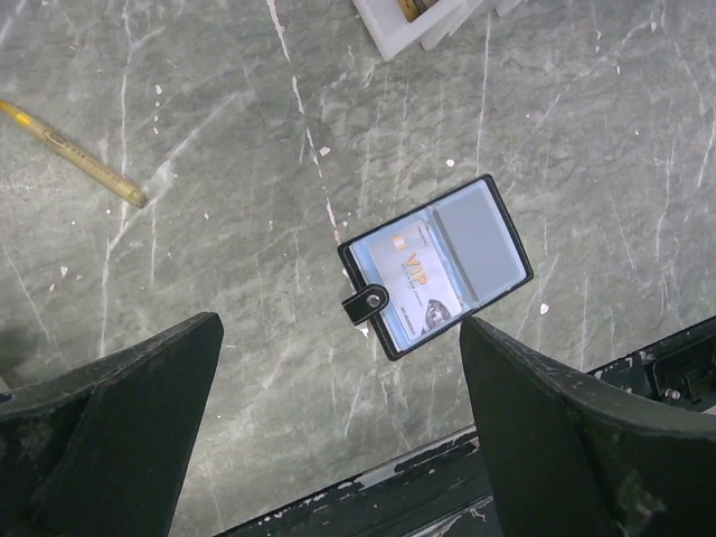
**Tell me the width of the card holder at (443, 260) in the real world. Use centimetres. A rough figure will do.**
10 cm.

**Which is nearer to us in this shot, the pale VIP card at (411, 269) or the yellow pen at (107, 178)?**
The yellow pen.

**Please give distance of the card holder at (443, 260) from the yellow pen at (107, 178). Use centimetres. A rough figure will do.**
26 cm.

